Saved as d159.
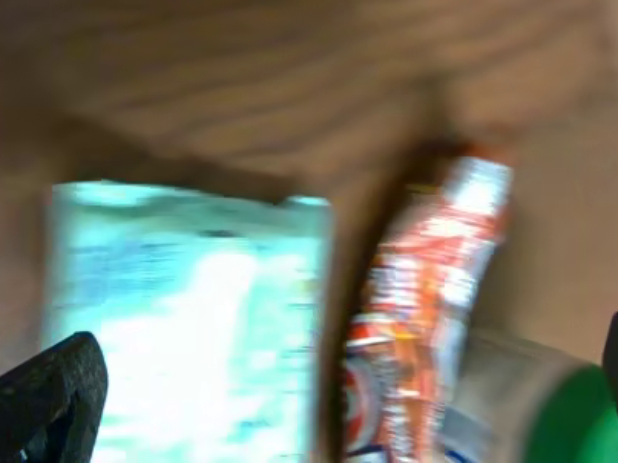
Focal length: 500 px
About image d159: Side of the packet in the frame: right.
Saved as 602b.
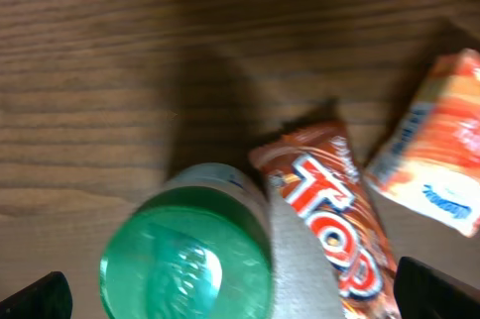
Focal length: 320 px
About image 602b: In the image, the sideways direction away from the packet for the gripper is left.
